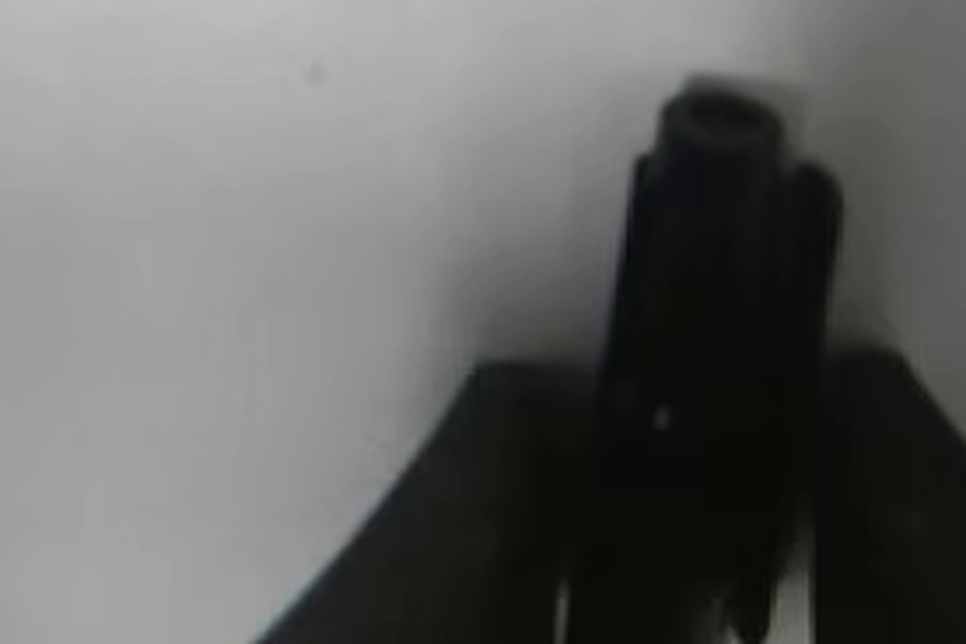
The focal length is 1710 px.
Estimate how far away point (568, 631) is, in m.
0.116
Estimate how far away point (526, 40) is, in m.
0.101
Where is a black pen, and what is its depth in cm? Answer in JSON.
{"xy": [729, 225], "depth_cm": 10.2}
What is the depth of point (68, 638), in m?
0.125
